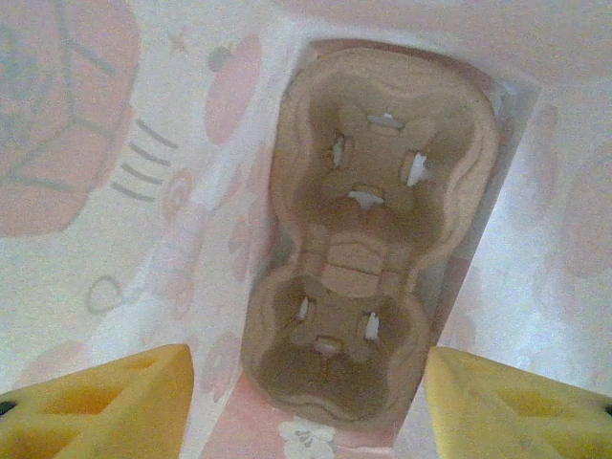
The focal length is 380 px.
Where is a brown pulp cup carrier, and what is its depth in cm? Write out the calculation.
Position in the image: (373, 239)
Edges: (308, 418), (408, 56)
Size in pixels = sqrt((408 - 308)**2 + (418 - 56)**2) = 376 px
Actual size ~ 20.8 cm
Distance from the camera = focal length * actual size / size in pixels = 380 * 20.8 / 376 = 21.0 cm
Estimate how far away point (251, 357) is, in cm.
22.8
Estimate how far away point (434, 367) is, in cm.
8.8
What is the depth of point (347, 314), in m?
0.252
